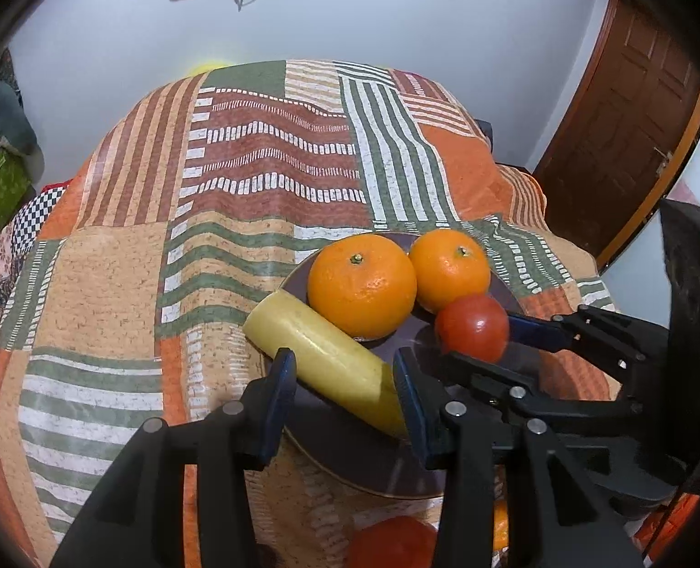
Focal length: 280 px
Which is nearest the camera out of point (417, 488) and point (338, 187)? Point (417, 488).
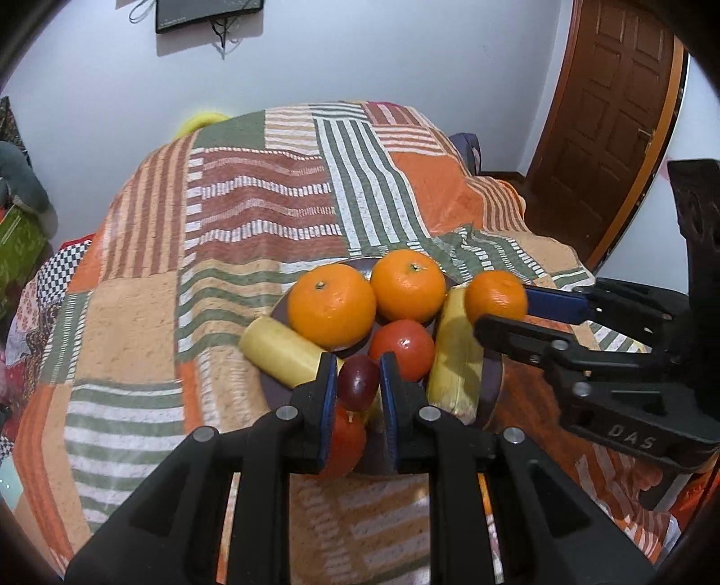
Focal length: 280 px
Which is nearest the camera out of point (205, 428) and point (559, 245)? Point (205, 428).
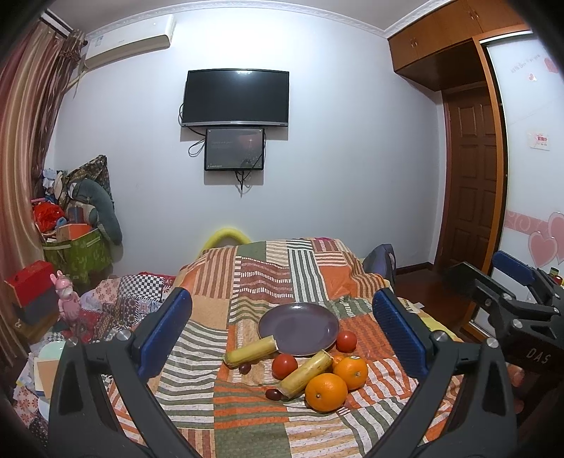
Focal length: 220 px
Which is nearest the camera out of point (349, 382) and point (321, 104)? Point (349, 382).
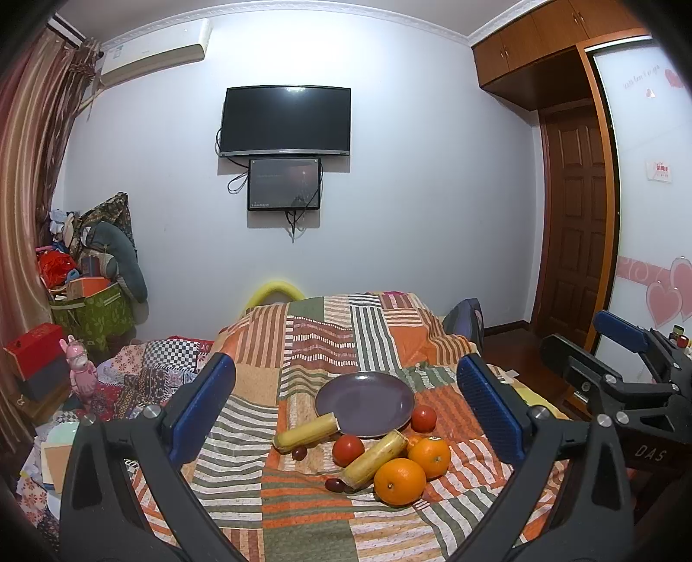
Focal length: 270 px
Which is nearest the camera out of point (353, 108) and point (343, 448)? Point (343, 448).
